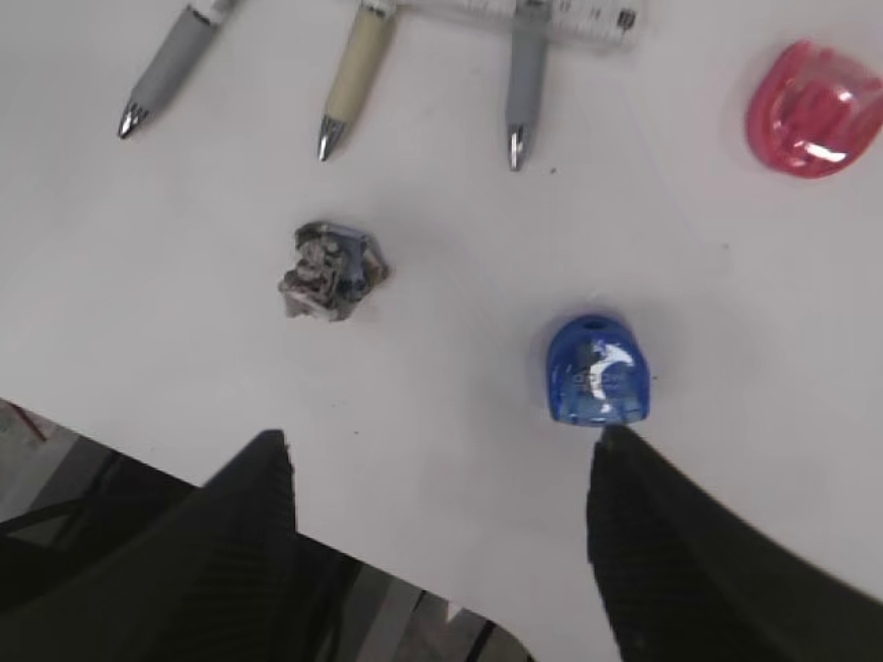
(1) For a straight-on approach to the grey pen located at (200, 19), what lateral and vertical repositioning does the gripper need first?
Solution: The lateral and vertical move bringing the gripper in line with the grey pen located at (200, 19) is 3.1in to the left and 2.6in up.
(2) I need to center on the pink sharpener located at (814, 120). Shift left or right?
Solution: In this image, the pink sharpener located at (814, 120) sits on the gripper's right.
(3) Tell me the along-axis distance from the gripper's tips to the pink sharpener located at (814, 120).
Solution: Measured along the approach axis, the fingertips are short of the pink sharpener located at (814, 120) by 4.7in.
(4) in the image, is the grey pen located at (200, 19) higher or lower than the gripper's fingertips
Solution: In the image, the grey pen located at (200, 19) appears higher than the gripper's fingertips.
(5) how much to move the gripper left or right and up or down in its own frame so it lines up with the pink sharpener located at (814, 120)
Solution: The alignment correction needed for the pink sharpener located at (814, 120) in the tool frame is 4.8in to the right and 1.5in up.
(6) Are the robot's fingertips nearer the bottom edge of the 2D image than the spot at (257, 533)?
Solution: No.
